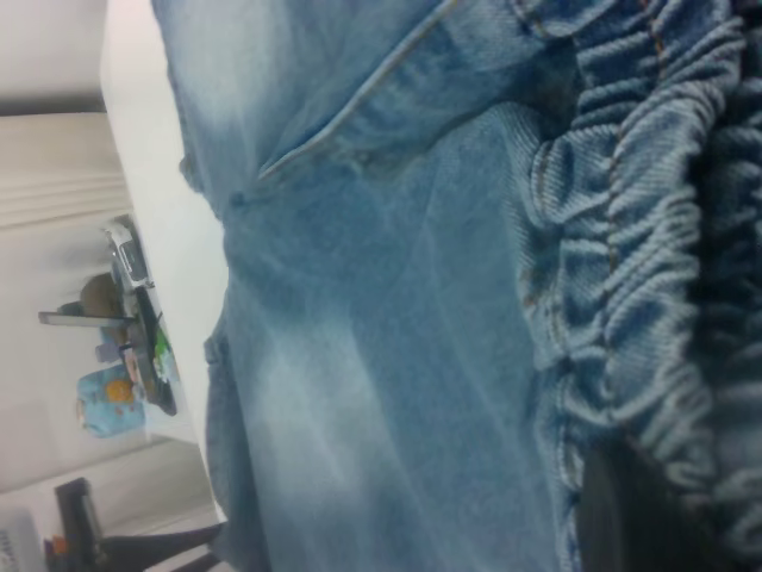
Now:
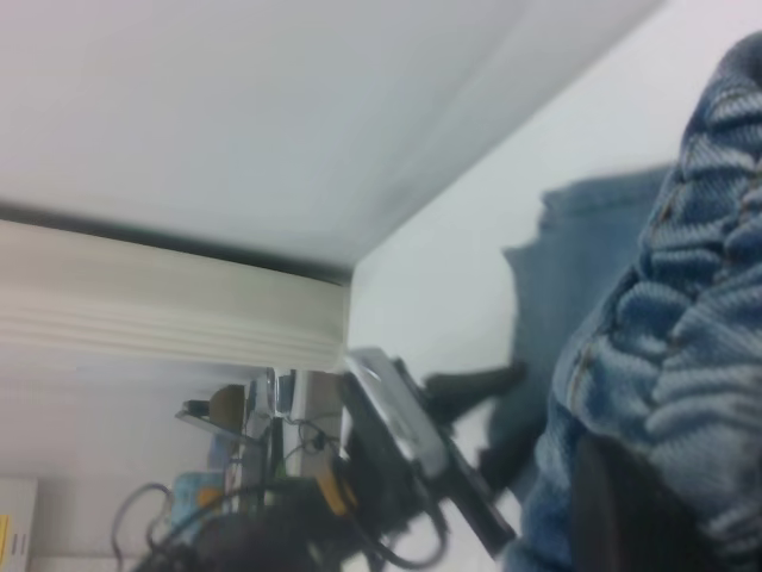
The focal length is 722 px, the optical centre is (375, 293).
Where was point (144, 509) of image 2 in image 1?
[59, 422]
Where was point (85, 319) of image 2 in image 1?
out of view
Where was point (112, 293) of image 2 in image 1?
out of view
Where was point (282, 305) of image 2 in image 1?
[46, 152]
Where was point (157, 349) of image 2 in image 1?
out of view
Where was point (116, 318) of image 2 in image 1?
out of view
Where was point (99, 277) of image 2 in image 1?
out of view
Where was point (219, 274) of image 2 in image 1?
out of view
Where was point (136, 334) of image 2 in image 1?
out of view
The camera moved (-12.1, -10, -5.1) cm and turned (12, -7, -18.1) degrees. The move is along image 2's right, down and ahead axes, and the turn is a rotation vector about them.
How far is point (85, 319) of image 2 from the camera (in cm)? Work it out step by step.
Same point in image 1: out of view, so can't triangulate
Depth ≈ 96.7 cm
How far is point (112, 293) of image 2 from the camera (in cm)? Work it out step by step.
Same point in image 1: out of view, so can't triangulate
Depth ≈ 97.8 cm
